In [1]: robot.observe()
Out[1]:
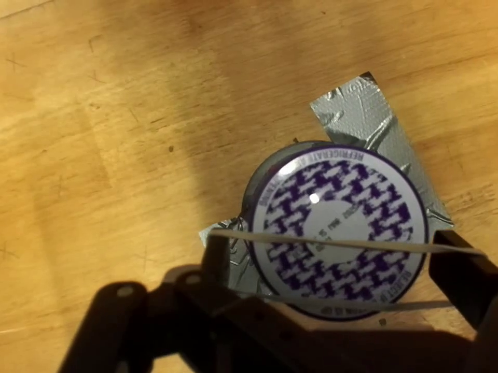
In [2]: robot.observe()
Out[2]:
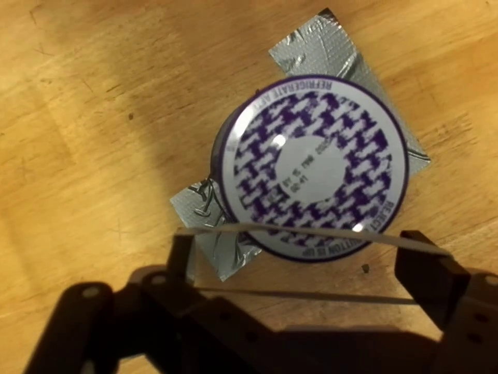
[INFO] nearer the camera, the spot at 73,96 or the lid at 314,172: the lid at 314,172
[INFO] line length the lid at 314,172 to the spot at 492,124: 19cm
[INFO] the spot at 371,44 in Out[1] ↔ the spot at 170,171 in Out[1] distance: 17cm
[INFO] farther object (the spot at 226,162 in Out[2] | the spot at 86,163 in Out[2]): the spot at 86,163 in Out[2]
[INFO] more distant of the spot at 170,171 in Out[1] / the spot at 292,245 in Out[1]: the spot at 170,171 in Out[1]
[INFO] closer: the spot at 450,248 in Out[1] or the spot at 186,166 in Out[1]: the spot at 450,248 in Out[1]
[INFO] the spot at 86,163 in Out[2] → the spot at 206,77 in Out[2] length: 11cm
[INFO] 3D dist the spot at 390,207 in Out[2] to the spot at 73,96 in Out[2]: 23cm
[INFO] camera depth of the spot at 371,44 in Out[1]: 27cm
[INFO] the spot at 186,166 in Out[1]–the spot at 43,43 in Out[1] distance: 15cm
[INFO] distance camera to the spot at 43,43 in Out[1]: 30cm
